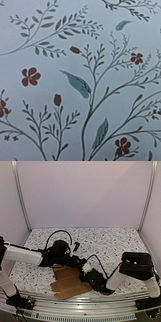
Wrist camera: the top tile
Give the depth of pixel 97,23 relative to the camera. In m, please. About 0.240 meters
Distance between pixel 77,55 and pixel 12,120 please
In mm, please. About 81 millimeters
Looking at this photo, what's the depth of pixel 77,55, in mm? About 221 millimeters
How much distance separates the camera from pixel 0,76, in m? About 0.196 meters
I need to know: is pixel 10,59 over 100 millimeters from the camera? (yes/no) Yes
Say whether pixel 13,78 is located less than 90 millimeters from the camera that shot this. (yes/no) No
